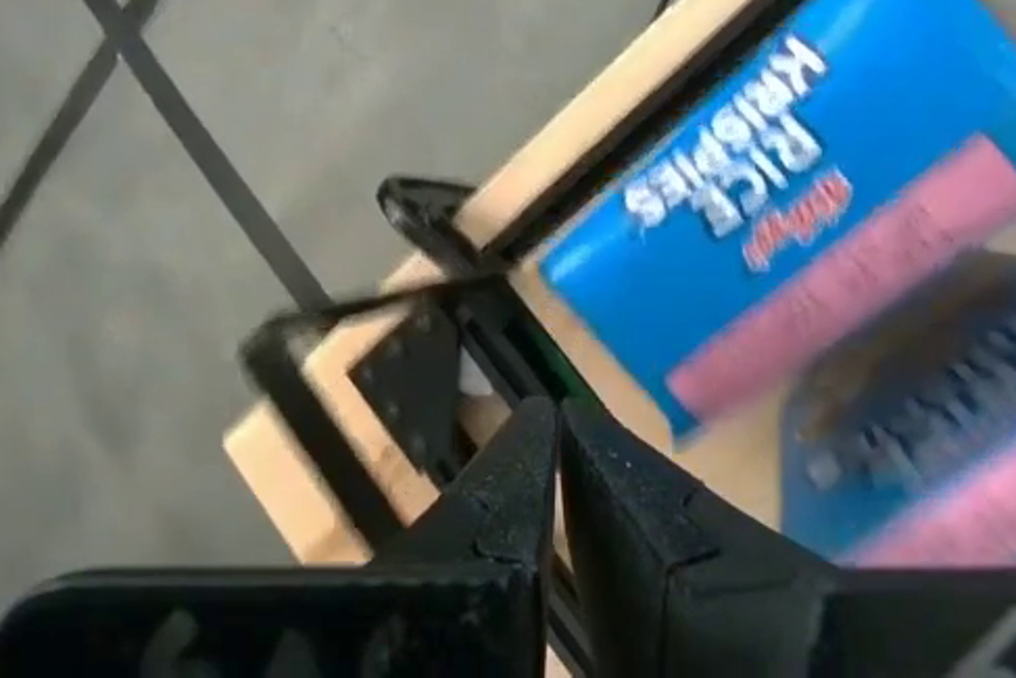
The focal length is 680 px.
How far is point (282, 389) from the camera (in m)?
0.123
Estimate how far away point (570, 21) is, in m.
1.100
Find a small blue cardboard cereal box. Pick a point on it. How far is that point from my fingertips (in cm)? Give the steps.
Where the fingertips would meet: pixel (556, 426), depth ≈ 11.0 cm
Small blue cardboard cereal box: pixel (889, 132), depth ≈ 9.0 cm
Forward = object depth − fingertip depth = 9.0 − 11.0 = -2.0 cm
Right of the fingertips ≈ 4.3 cm
Down from the fingertips ≈ -4.3 cm
Distance = √(forward² + right² + down²) = √((-2.0)² + 4.3² + (-4.3)²) = 6.4 cm
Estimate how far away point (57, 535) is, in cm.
185.4
